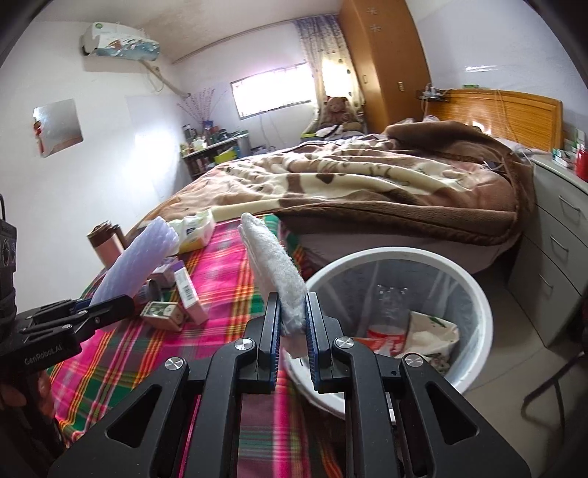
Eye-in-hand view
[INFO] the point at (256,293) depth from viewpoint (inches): 12.1
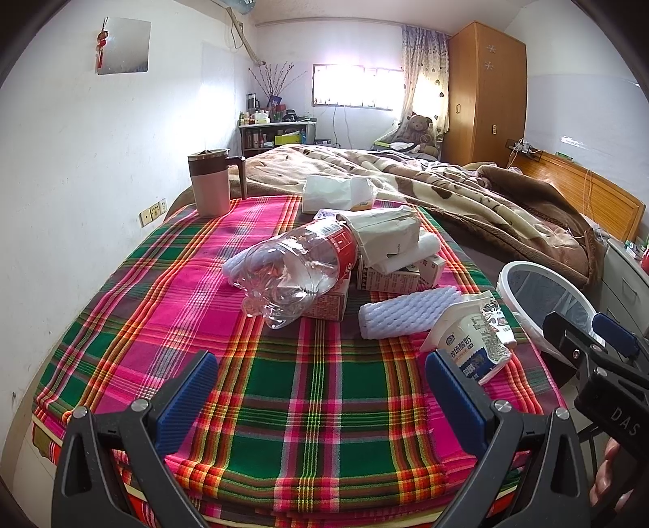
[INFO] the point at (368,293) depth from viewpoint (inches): 11.4
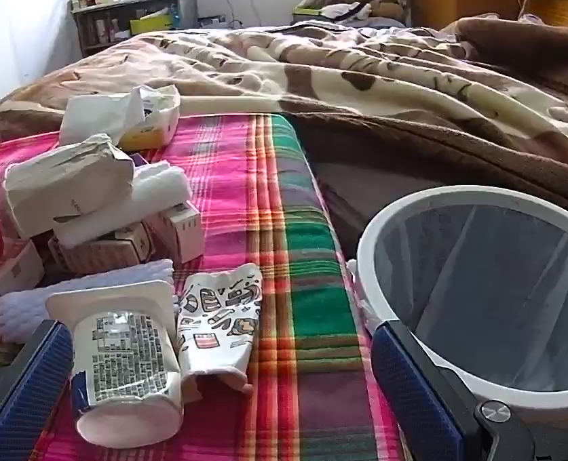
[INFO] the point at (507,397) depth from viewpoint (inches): 7.3
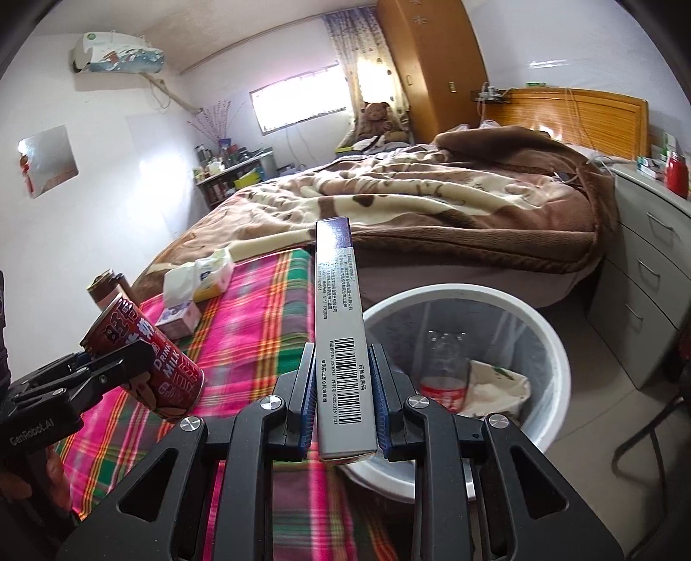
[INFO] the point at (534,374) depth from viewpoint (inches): 8.5
